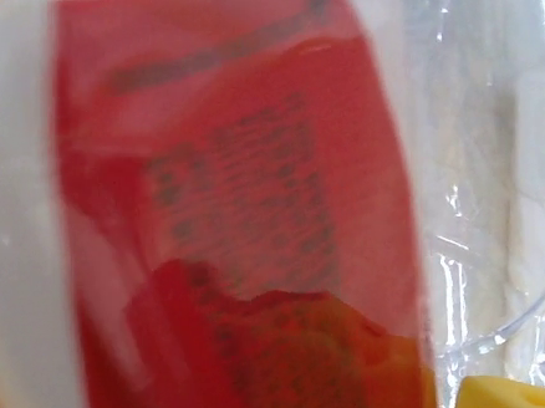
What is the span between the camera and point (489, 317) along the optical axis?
18.3 cm

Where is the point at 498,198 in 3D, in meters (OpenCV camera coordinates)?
(0.075, -0.002, 0.171)

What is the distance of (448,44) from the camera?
0.145m

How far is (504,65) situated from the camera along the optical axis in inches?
6.27

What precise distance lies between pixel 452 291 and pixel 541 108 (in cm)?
6.8

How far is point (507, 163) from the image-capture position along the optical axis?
0.558 ft

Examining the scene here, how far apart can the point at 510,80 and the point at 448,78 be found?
0.092ft

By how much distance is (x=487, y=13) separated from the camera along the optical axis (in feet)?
0.493

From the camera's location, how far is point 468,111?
0.509ft

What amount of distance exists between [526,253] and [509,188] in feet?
0.088

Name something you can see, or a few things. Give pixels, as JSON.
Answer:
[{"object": "red-labelled bottle", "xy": [244, 229]}]

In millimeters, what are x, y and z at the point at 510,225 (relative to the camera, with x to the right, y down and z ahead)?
(82, 8, 178)

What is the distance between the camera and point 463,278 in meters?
0.170

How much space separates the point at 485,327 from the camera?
0.183 meters
